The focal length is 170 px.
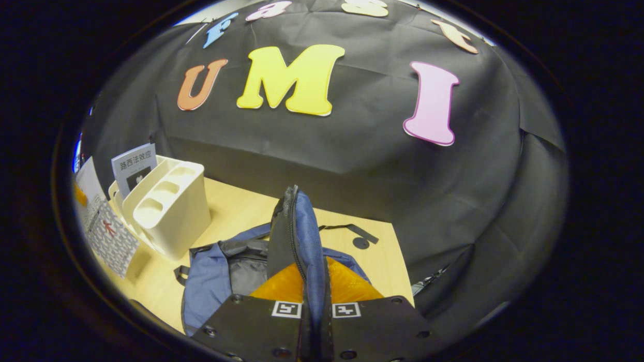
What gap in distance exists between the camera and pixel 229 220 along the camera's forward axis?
44.9 cm

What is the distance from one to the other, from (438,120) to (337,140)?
1.035 feet

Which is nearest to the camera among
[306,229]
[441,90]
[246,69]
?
[306,229]

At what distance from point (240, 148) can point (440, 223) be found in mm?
825

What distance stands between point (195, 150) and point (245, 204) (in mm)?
395

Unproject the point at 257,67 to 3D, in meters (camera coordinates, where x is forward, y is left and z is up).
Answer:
(0.426, 0.230, 0.471)

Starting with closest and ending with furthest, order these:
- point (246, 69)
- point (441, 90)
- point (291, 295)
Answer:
point (291, 295) → point (441, 90) → point (246, 69)

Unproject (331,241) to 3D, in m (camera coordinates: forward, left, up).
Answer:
(0.477, -0.031, -0.210)

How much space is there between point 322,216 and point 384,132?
0.384m

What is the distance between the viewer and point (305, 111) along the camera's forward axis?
0.472 m

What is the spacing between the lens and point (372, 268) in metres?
0.397

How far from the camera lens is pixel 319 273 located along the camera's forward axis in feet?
0.330

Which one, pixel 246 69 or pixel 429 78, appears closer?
pixel 429 78

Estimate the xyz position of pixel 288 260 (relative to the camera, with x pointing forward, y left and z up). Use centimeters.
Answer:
(12.4, 2.8, -7.7)

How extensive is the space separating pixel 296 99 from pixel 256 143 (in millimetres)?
219

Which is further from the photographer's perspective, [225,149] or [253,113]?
[225,149]

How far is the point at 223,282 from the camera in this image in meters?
0.236

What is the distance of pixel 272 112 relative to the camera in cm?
49.2

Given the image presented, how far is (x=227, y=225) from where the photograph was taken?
427 millimetres

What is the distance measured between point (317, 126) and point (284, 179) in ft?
0.763

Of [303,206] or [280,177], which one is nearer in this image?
[303,206]

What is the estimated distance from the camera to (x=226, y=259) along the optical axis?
289mm

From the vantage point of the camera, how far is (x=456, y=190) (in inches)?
17.37
